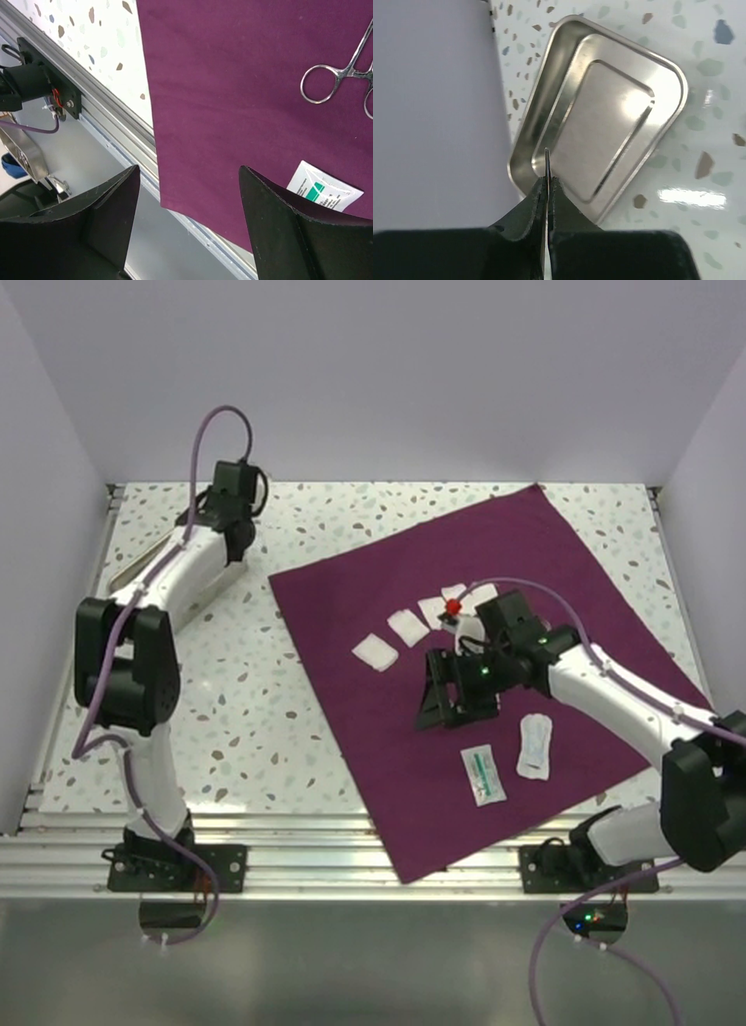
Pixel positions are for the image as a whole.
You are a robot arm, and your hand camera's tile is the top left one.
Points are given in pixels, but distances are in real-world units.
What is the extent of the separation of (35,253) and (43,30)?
18.09 inches

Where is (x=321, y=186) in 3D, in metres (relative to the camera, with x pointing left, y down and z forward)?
(-0.110, 0.037, 0.193)

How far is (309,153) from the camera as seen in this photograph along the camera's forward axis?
0.620 ft

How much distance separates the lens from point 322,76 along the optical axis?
159 mm

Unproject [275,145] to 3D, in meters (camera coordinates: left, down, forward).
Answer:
(-0.075, 0.002, 0.205)

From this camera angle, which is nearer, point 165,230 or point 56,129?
point 165,230

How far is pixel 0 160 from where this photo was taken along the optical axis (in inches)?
74.64

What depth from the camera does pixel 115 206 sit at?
0.100 m

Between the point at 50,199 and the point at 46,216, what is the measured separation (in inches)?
87.91

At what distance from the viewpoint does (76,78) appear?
0.391 m

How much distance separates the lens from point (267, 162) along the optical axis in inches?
8.60

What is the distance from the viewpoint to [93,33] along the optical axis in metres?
0.306

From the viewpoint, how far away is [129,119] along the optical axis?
0.343 m

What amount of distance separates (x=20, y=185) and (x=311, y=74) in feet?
7.932

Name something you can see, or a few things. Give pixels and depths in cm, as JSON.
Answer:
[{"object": "green-and-white packet", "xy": [321, 189], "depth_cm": 19.4}]

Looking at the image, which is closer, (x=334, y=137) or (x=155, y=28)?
(x=334, y=137)

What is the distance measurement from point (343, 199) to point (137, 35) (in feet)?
0.856

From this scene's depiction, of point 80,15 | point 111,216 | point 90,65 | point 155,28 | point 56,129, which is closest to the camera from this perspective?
point 111,216
